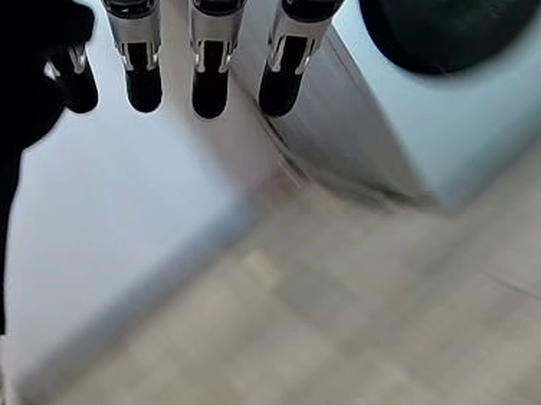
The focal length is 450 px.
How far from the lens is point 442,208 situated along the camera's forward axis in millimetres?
1003

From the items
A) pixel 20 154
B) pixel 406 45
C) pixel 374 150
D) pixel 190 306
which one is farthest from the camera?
pixel 190 306

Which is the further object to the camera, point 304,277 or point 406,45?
point 304,277

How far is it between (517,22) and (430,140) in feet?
0.91

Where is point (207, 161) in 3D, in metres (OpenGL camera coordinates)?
(-0.180, 0.120, -1.299)

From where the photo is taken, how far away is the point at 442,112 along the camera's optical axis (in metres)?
0.95

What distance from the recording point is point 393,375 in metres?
0.80

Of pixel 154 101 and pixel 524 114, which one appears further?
pixel 524 114

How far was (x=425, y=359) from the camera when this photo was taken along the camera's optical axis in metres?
0.80

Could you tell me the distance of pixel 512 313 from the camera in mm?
807

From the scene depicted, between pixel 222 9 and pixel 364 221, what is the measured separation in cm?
103.8

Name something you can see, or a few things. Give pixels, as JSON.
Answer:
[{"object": "pale blue machine", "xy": [469, 35]}]

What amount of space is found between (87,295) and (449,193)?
0.92m

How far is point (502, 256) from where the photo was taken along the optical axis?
0.91 meters

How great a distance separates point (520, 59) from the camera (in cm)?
100.1

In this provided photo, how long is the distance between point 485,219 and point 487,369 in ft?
1.11

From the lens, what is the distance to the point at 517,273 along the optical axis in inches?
34.06

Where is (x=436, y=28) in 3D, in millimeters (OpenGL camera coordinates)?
(291, 318, -918)
